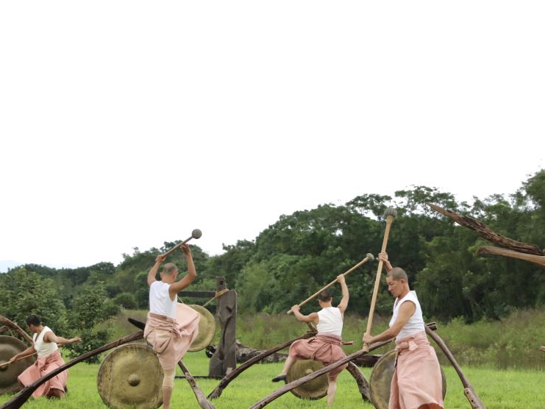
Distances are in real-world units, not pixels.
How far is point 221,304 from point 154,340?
350 inches

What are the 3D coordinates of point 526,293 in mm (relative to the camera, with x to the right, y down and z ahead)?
(10764, 3767, 49843)

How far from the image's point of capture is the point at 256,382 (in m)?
22.6

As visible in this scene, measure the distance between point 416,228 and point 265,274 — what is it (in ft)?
26.5

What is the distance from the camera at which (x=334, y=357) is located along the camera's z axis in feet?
53.9

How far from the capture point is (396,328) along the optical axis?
11023 millimetres

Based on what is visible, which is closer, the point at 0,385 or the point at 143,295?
the point at 0,385

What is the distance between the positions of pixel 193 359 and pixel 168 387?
20.0 m

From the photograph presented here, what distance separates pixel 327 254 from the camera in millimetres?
54936

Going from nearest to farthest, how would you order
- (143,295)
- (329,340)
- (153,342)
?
(153,342) → (329,340) → (143,295)

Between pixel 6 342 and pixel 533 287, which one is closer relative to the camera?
pixel 6 342

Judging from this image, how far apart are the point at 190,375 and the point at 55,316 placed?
20055 millimetres

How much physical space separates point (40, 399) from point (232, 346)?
567cm

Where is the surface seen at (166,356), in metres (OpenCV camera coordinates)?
(-1.22, 1.77, 13.98)

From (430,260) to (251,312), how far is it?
8.92 metres

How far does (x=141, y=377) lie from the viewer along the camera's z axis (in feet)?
45.9

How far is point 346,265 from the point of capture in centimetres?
5375

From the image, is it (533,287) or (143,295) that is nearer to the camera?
(533,287)

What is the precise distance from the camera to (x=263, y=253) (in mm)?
64534

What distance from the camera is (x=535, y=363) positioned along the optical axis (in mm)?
30335

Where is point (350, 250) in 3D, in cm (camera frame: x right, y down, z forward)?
(363, 214, 5537)

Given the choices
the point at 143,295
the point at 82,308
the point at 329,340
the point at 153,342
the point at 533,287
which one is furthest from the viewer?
the point at 143,295

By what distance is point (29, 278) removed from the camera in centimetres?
3482
